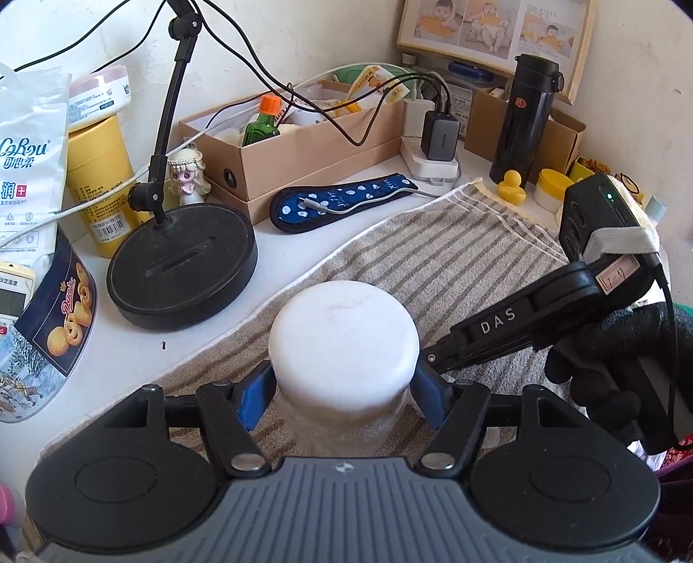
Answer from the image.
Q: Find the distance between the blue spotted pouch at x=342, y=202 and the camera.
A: Maybe 0.370 m.
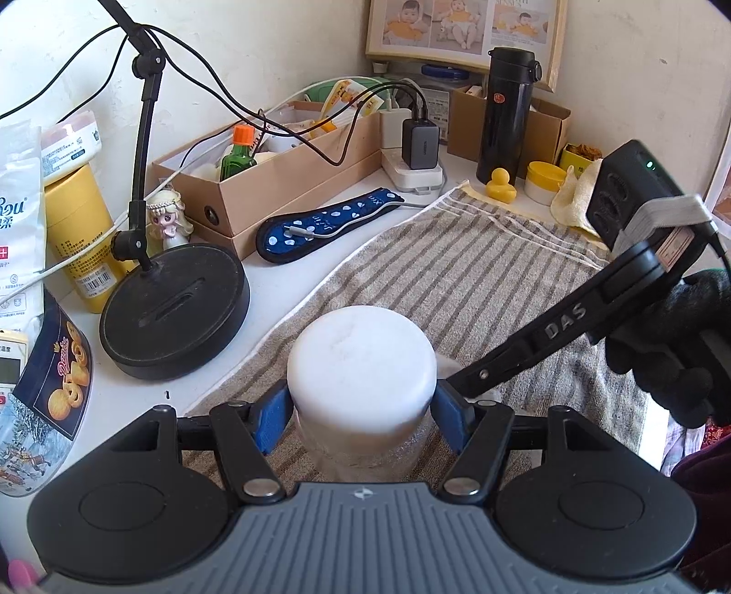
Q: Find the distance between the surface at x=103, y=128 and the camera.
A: Maybe 0.285 m.
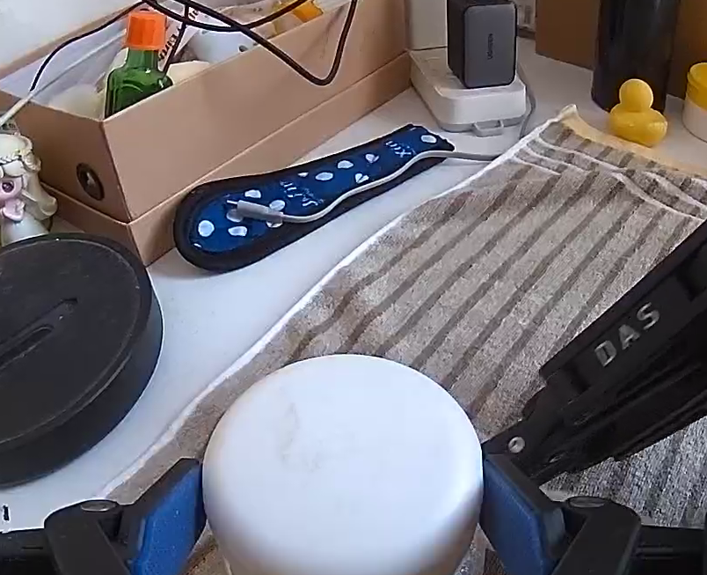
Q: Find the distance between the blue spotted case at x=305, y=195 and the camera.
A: Maybe 0.396 m.
